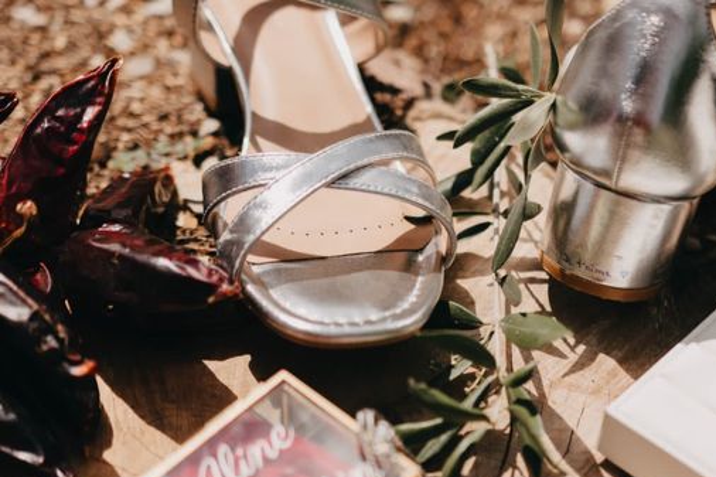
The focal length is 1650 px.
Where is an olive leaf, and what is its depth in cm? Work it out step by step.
Pixel: (531, 425)
Edges: (511, 387), (552, 469)
Size in the image = sqrt((552 - 511)^2 + (469 - 387)^2) = 92 px
Actual size ≈ 3.0 cm
Depth = focal length * actual size / size in the image = 1650 * 3.0 / 92 = 53.8 cm
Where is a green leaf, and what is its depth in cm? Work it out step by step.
Pixel: (511, 231)
Edges: (495, 272), (527, 187)
Size in the image = sqrt((527 - 495)^2 + (272 - 187)^2) = 91 px
Actual size ≈ 3.1 cm
Depth = focal length * actual size / size in the image = 1650 * 3.1 / 91 = 56.2 cm
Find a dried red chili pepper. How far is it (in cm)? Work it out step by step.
Pixel: (139, 273)
Edges: (60, 261), (238, 290)
Size in the image = sqrt((238 - 60)^2 + (290 - 261)^2) = 180 px
Actual size ≈ 5.9 cm
Depth = focal length * actual size / size in the image = 1650 * 5.9 / 180 = 54.1 cm
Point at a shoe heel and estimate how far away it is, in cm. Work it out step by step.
Pixel: (610, 239)
Edges: (546, 222), (672, 254)
Size in the image = sqrt((672 - 546)^2 + (254 - 222)^2) = 130 px
Actual size ≈ 4.5 cm
Depth = focal length * actual size / size in the image = 1650 * 4.5 / 130 = 57.1 cm
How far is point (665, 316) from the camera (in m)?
0.599
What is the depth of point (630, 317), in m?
0.597
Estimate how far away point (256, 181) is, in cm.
56.3
